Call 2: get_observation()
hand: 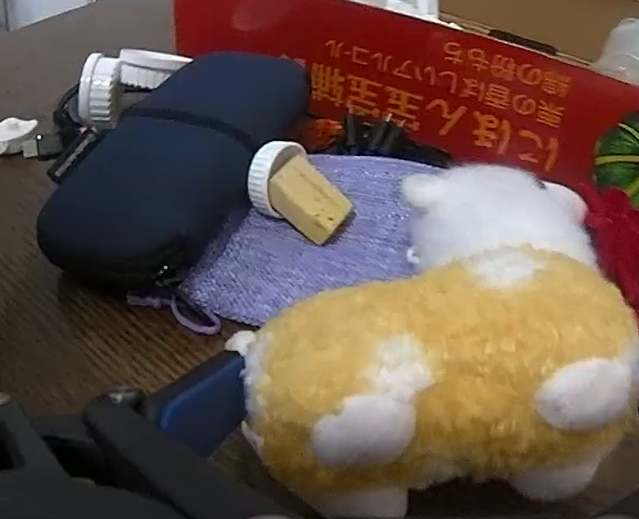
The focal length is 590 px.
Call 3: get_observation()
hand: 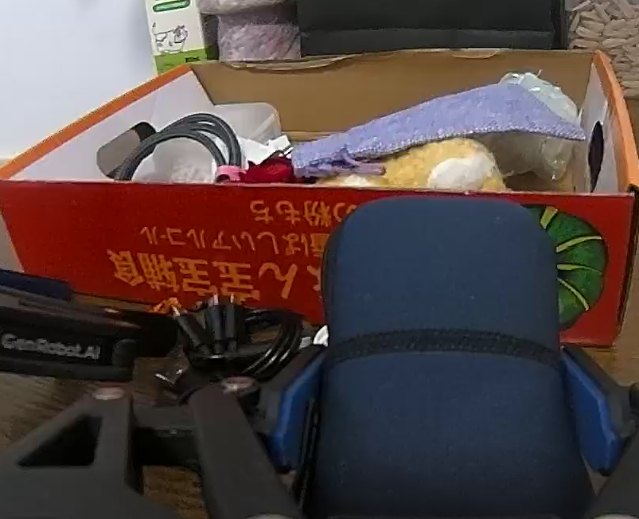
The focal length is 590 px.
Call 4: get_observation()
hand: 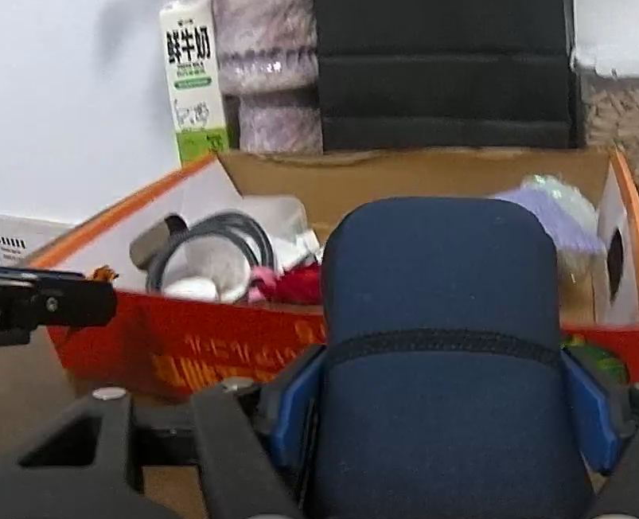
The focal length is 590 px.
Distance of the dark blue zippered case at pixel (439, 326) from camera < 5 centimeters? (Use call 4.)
no
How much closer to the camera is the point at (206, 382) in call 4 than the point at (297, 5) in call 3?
32.0 centimeters
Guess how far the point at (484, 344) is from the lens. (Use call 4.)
~11.0 centimeters
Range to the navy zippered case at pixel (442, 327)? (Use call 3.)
~11.8 centimeters
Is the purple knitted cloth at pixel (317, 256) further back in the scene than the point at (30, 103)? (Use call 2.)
no
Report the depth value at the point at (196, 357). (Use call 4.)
~28.8 centimeters
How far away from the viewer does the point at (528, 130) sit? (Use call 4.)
~51.7 centimeters
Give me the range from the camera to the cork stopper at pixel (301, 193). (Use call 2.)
~22.6 centimeters
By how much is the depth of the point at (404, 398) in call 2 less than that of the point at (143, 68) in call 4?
75.3 centimeters
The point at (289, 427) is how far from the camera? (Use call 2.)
~10.9 centimeters
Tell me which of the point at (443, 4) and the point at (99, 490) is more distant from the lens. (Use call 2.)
the point at (443, 4)
